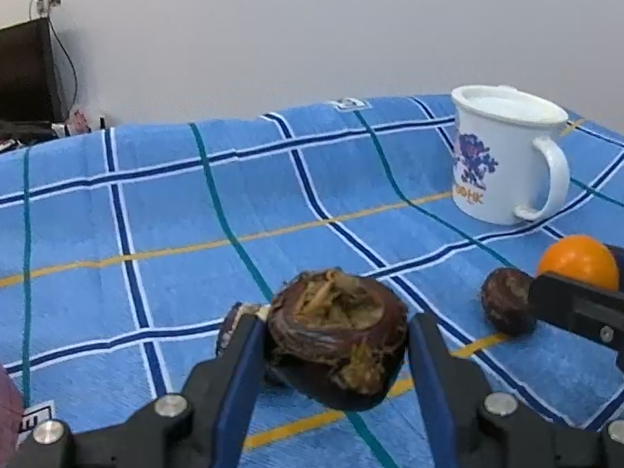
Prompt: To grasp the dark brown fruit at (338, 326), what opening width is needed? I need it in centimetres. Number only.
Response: 3.9

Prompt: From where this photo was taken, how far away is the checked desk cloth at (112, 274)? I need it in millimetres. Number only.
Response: 249

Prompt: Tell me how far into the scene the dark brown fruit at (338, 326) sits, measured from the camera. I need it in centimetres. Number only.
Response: 11.0

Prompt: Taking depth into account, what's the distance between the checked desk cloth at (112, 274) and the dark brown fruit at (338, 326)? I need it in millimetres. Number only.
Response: 203

